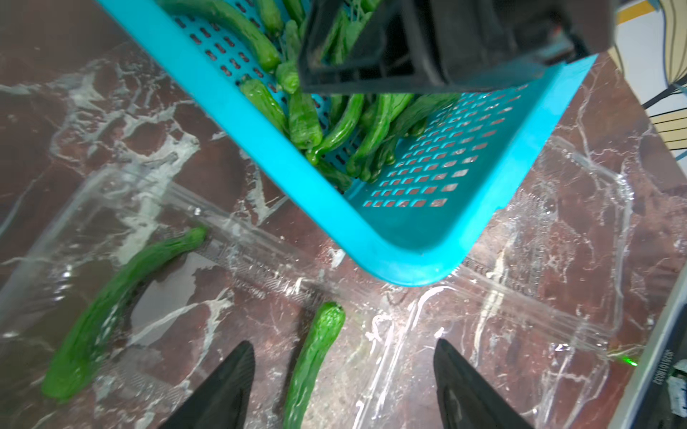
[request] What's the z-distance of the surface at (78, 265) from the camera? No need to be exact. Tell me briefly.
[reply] Estimated at 15 cm.
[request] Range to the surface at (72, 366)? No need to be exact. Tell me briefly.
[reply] Around 13 cm.
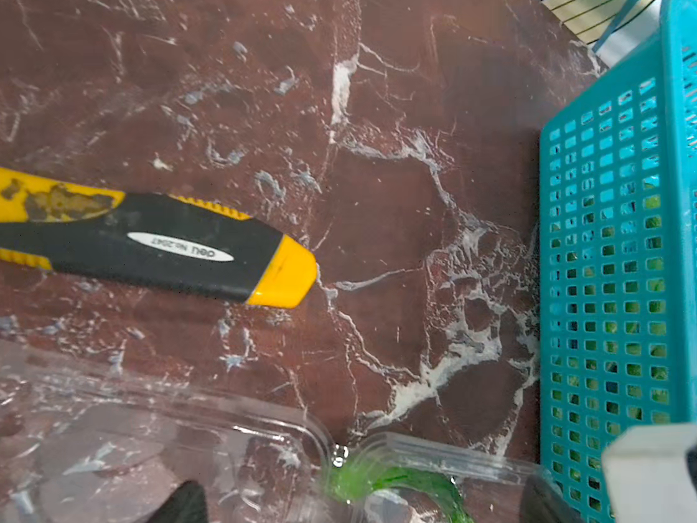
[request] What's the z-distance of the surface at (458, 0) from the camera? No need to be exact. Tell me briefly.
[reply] Estimated at 29 cm.
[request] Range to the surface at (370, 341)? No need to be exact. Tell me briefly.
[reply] Around 23 cm.
